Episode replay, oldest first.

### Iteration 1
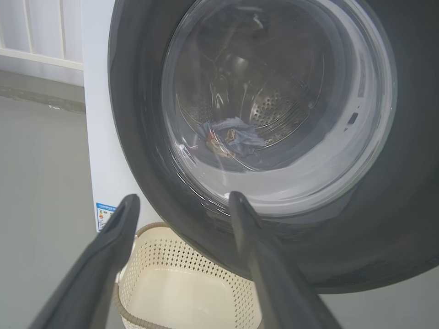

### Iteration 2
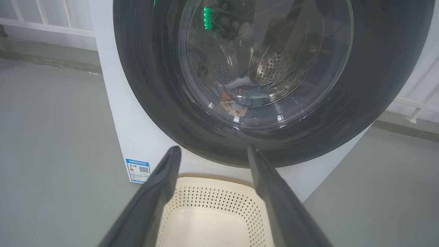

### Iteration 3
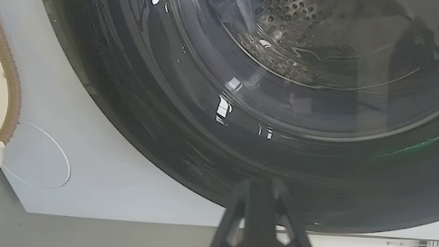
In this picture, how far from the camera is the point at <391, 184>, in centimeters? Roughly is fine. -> The point at <391, 184> appears at a camera distance of 35 centimetres.
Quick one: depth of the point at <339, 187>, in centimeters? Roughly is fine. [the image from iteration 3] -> The estimated depth of the point at <339, 187> from the camera is 37 centimetres.
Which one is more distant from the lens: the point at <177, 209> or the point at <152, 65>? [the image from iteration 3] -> Of the point at <177, 209> and the point at <152, 65>, the camera is farther from the point at <177, 209>.
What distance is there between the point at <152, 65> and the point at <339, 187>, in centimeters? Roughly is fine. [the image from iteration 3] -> As the crow flies, the point at <152, 65> to the point at <339, 187> is 20 centimetres.
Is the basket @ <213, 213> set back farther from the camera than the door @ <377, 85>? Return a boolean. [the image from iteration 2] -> True
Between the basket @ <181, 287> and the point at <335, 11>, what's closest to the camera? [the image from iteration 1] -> Comparing the basket @ <181, 287> and the point at <335, 11>, the smaller distance from the camera belongs to the point at <335, 11>.
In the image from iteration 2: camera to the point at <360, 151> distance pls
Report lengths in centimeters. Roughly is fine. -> From the lens, the point at <360, 151> is about 85 centimetres away.
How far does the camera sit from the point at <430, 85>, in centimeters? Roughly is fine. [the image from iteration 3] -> From the lens, the point at <430, 85> is about 33 centimetres away.
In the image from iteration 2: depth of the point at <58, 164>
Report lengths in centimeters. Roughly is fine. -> The picture puts the point at <58, 164> at a depth of 51 centimetres.
